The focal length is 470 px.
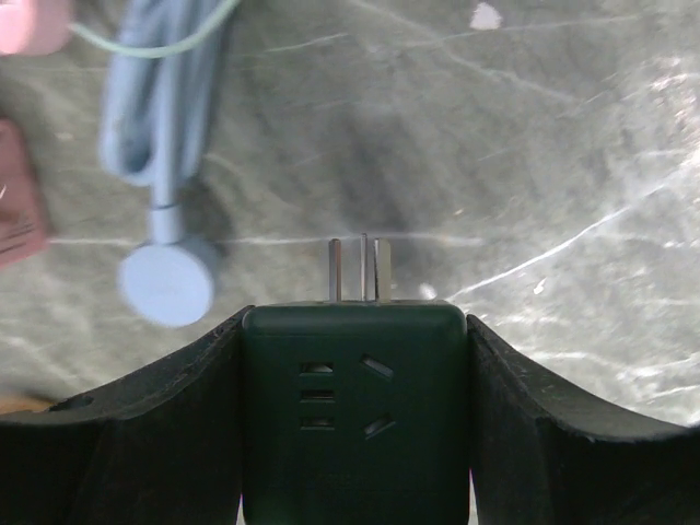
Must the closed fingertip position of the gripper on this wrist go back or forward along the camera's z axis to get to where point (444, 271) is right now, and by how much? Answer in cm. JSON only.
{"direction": "forward", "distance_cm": 4.7}

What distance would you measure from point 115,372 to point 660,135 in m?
0.280

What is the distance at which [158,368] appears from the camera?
3.89 inches

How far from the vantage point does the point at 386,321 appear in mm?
113

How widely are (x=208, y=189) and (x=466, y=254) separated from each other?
0.372 feet

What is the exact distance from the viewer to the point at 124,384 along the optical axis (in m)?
0.090

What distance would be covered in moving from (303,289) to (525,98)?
0.121m

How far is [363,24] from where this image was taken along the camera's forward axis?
0.552 ft

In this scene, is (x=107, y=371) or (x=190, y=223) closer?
(x=190, y=223)

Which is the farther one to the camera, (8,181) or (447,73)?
(8,181)

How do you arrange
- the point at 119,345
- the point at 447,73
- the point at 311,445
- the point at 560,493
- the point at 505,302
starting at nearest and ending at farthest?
1. the point at 560,493
2. the point at 311,445
3. the point at 447,73
4. the point at 505,302
5. the point at 119,345

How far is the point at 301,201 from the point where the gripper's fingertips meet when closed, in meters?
0.072

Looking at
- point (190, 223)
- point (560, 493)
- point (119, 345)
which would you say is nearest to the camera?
point (560, 493)

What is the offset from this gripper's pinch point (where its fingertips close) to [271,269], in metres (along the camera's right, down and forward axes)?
(-0.040, -0.015, 0.067)

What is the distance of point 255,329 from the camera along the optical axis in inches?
4.63

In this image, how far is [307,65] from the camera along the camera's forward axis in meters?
0.178

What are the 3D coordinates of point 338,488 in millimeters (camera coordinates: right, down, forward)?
(-3, 54, 112)

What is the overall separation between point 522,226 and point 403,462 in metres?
0.109

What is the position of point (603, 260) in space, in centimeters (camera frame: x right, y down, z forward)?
(10.0, -0.1, 17.9)

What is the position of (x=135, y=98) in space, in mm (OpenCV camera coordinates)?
(-80, -61, 181)

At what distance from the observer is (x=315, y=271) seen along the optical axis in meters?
0.211

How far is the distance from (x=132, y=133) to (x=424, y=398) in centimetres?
15.4

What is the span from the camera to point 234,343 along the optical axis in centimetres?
11.7

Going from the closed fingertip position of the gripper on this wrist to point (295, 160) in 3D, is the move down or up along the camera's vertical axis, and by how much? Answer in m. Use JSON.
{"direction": "up", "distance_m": 0.060}

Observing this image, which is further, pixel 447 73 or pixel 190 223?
pixel 190 223

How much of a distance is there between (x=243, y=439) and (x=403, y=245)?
0.341ft

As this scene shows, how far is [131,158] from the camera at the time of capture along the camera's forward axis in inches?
7.61
